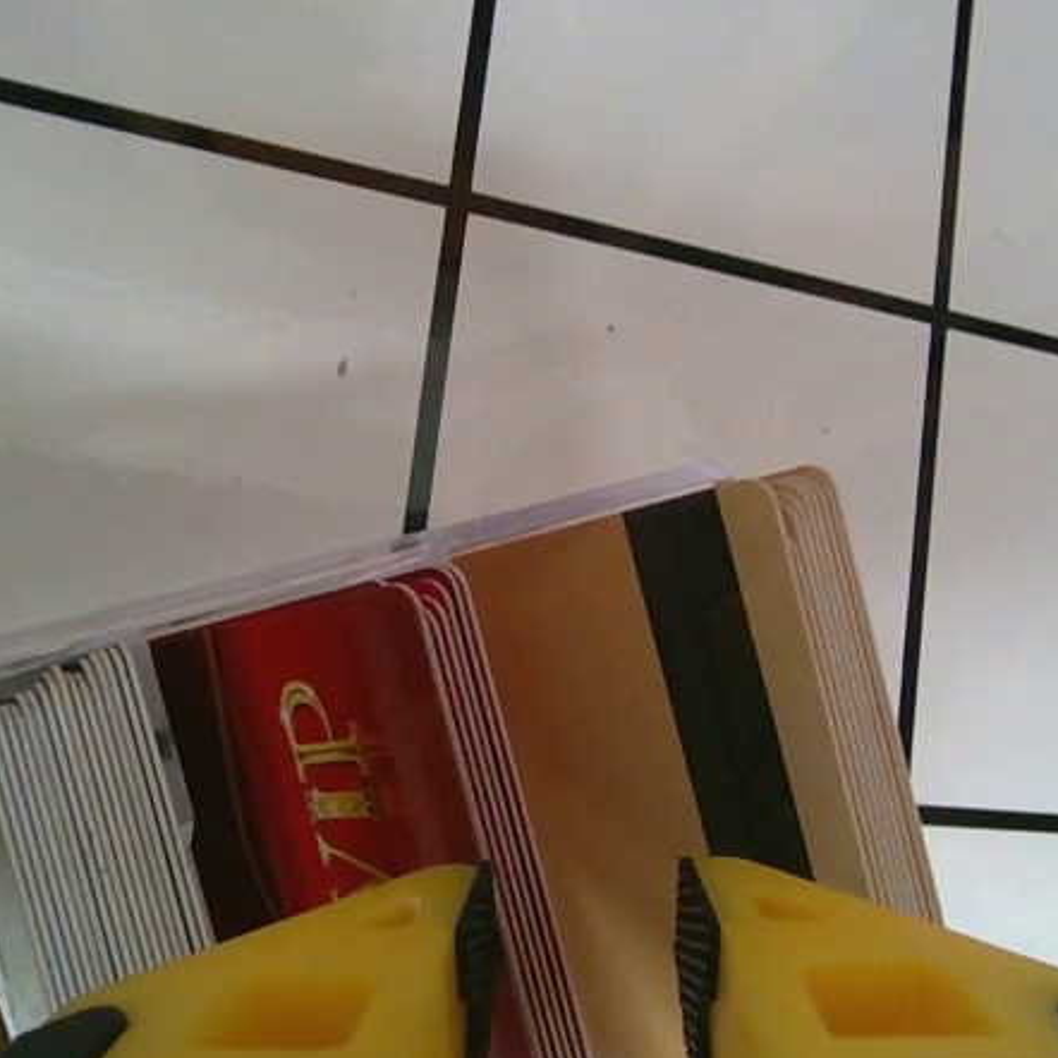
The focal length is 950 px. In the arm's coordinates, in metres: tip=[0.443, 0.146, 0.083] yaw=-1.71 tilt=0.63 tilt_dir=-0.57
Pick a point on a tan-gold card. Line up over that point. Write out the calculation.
Tan-gold card: pixel (568, 700)
Going straight down, the gripper lands at: (569, 896)
Gap right in the picture ≈ 0.000 m
Gap up in the picture ≈ 0.021 m
Picture right, in the arm's axes = (cos(yaw), sin(yaw)) = (cos(-1.71), sin(-1.71)) = (-0.139, -0.990)
Picture up, in the arm's axes = (-sin(yaw), cos(yaw)) = (0.990, -0.139)
Move = gap right * picture right + gap up * picture up = 0.000 * (-0.139, -0.990) + 0.021 * (0.990, -0.139) = (0.021, -0.003) m
Goal = tip + move = (0.443, 0.146) + (0.021, -0.003) = (0.464, 0.143) m
Distance to move = sqrt(0.021^2 + (-0.003)^2) = 0.021 m
Lined up to begin with (within 0.02 m)? 0.021 >= 0.02, so no
